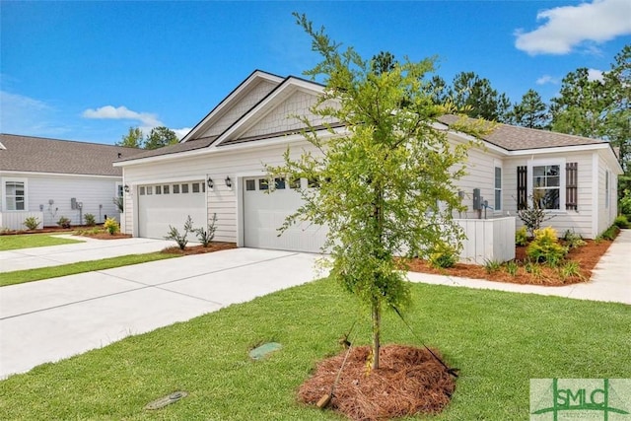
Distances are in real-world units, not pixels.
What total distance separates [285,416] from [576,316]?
3.73 metres

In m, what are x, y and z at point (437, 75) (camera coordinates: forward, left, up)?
(3.10, -0.99, 1.10)

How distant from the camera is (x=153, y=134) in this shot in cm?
4794

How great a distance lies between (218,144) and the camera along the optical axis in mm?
11875

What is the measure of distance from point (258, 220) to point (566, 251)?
7770 mm

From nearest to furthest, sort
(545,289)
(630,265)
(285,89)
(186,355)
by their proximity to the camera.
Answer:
(186,355), (545,289), (630,265), (285,89)

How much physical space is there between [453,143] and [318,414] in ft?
26.5

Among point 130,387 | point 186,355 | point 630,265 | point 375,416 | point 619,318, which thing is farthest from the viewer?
point 630,265

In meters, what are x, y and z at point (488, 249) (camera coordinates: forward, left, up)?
(7.53, -3.44, -0.78)

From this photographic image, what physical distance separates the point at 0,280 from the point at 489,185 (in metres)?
12.1

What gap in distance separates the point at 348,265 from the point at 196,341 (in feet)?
6.87

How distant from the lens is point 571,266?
6.68 metres

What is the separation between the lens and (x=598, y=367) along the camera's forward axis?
3.10 m

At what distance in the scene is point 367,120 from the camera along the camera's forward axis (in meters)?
2.77

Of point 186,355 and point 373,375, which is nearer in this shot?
point 373,375

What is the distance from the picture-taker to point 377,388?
281cm

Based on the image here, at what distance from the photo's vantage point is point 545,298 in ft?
17.2

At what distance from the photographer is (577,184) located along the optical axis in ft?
37.9

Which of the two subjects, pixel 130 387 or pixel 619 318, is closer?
pixel 130 387

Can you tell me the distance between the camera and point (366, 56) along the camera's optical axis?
2.86 meters

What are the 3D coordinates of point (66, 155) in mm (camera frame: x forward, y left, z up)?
(22031, 14467, 3209)

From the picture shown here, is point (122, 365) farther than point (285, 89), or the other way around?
point (285, 89)

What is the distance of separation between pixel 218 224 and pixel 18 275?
221 inches
